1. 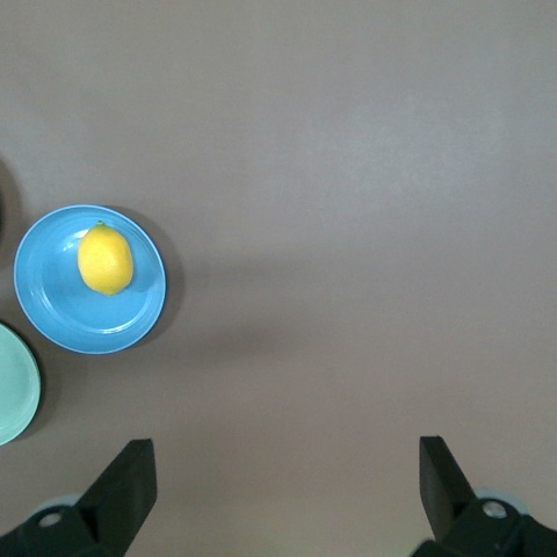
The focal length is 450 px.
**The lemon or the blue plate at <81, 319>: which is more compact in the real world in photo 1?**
the lemon

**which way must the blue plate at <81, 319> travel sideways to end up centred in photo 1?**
right

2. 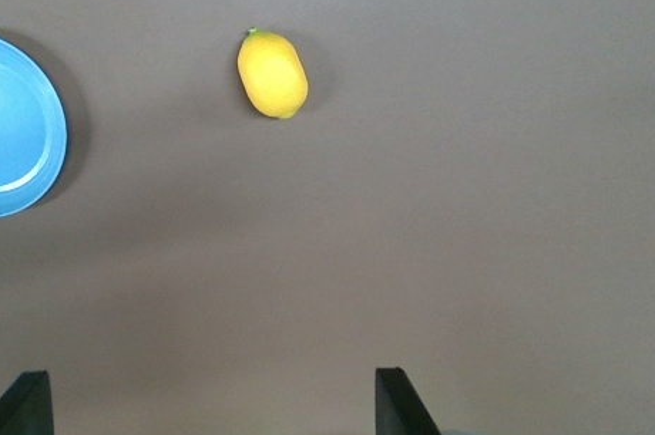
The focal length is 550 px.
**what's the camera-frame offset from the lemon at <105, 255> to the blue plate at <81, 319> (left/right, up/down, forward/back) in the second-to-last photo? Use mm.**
left by 59 millimetres; down by 83 millimetres; forward by 57 millimetres

